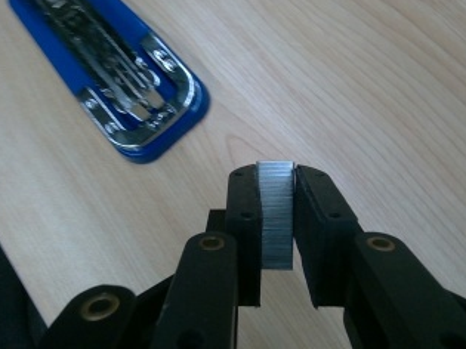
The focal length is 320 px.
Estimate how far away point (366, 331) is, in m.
0.065
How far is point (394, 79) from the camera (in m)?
0.169
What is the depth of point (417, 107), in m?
0.166
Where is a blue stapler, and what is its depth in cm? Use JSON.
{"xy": [142, 96], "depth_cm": 16.3}
